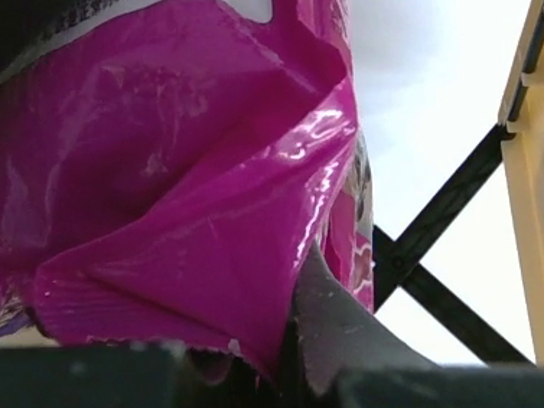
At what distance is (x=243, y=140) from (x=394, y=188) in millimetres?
615

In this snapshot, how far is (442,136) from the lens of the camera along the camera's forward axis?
0.638 m

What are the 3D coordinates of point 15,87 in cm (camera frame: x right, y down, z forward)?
(-3.8, -1.7, 9.0)

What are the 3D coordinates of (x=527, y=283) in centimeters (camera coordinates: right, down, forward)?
(19.8, 6.1, 48.9)

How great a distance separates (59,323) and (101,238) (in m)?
0.013

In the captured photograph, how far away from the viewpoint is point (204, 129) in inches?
3.47

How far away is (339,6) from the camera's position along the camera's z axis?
10.0 centimetres

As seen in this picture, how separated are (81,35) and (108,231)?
28 mm

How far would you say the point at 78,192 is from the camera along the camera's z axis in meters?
0.089

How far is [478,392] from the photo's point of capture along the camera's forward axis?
4.1cm

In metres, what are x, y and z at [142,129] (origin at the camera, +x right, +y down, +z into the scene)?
(-0.018, -0.011, 0.087)

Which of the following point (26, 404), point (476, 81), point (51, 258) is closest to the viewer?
point (26, 404)

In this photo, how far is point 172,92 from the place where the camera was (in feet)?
0.285

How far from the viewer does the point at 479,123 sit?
62.7cm

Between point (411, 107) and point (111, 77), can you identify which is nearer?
point (111, 77)

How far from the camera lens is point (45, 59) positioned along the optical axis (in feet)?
0.290

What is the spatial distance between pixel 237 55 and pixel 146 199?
24mm

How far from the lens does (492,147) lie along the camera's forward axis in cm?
53.7

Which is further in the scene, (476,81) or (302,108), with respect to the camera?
(476,81)

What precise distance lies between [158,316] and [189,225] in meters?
0.013

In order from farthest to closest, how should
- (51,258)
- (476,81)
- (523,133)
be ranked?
1. (476,81)
2. (523,133)
3. (51,258)

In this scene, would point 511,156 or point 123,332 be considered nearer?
point 123,332
